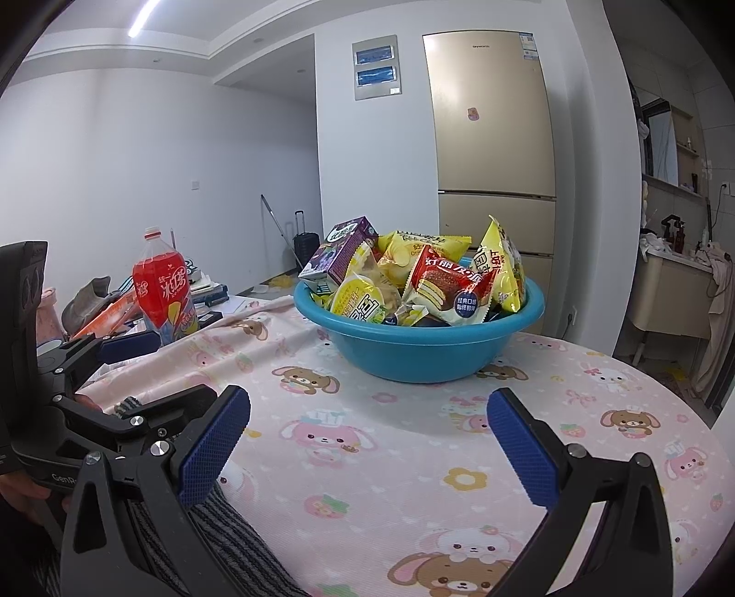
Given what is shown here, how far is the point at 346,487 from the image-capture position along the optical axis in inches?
7.79

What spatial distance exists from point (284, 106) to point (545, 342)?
3.798 metres

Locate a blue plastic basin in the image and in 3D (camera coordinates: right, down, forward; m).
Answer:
(421, 354), at (0.054, 0.048, 0.275)

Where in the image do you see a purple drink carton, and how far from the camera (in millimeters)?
(342, 253), 348 millimeters

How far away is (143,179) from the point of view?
1633 millimetres

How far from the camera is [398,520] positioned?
0.165 meters

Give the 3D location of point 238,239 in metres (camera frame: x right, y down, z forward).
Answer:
(-1.377, -0.716, 2.770)

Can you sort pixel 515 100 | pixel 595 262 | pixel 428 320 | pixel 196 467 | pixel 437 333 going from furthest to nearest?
pixel 595 262 > pixel 515 100 > pixel 428 320 > pixel 437 333 > pixel 196 467

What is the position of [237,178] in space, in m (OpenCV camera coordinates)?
(-1.372, -1.364, 2.568)

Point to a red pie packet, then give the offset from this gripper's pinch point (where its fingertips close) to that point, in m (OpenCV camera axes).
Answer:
(453, 285), offset (0.088, -0.058, 0.153)

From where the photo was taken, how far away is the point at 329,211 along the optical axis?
1965 mm

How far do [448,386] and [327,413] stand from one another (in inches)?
5.67

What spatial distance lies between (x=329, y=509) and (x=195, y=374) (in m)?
0.253

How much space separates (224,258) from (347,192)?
1583 mm

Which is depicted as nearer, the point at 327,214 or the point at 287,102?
the point at 327,214

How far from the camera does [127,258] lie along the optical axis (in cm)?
167.3

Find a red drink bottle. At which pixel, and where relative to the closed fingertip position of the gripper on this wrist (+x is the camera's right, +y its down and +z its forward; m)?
(166, 290), offset (-0.313, -0.062, 0.230)

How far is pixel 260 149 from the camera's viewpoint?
2.734m

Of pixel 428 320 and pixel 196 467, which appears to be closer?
pixel 196 467

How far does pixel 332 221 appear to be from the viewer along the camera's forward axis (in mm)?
1981

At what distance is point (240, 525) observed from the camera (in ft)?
0.467
